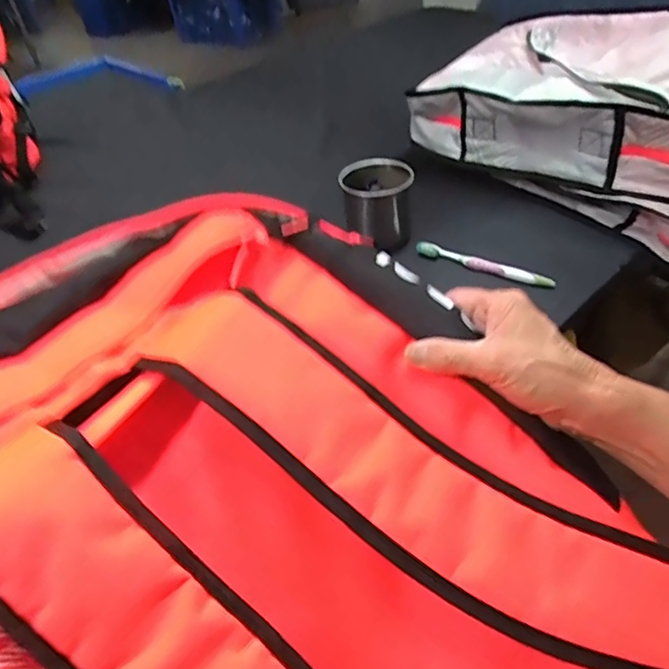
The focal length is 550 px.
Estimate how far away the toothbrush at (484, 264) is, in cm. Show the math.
Edges: (416, 246), (555, 286)
Physical span parallel to the image plane: about 19.3 cm
Apparent span = sqrt((555 - 416)^2 + (286 - 246)^2) = 145 px
Distance from the camera = focal length * physical span / apparent span = 550 * 19.3 / 145 = 73.2 cm
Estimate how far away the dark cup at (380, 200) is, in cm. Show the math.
Edges: (379, 157), (379, 250)
Physical span parallel to the image plane: about 13.4 cm
Apparent span = 250 - 157 = 93 px
Distance from the camera = focal length * physical span / apparent span = 550 * 13.4 / 93 = 79.2 cm
